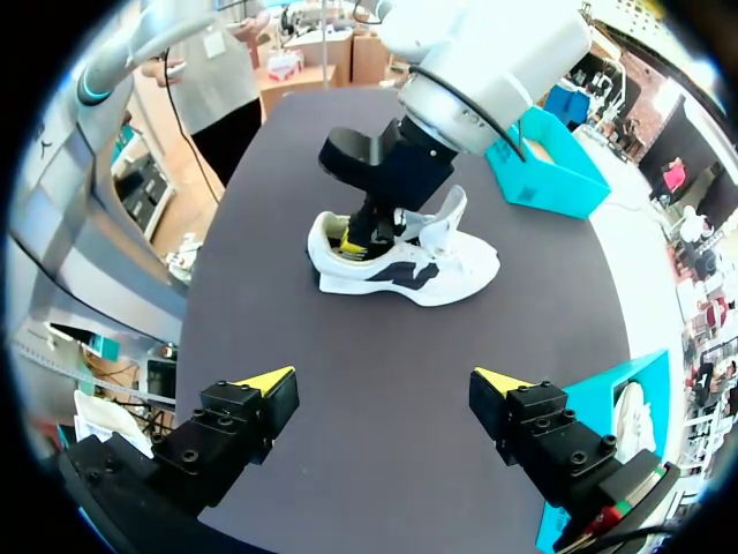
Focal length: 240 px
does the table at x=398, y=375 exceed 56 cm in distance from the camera No.
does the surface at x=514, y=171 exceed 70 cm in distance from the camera No.
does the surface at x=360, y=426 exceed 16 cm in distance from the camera Yes.
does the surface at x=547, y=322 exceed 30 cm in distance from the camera Yes.
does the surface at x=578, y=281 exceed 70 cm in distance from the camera No.
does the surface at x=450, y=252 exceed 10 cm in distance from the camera Yes.
